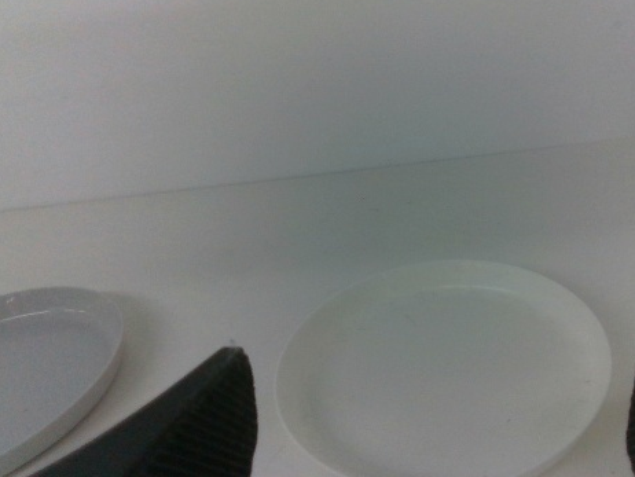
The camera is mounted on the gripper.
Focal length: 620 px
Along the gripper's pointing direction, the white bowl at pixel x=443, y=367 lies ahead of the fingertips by 21.2 cm.
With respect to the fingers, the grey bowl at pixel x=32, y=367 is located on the left.
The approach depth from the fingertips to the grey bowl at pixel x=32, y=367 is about 25.3 cm.
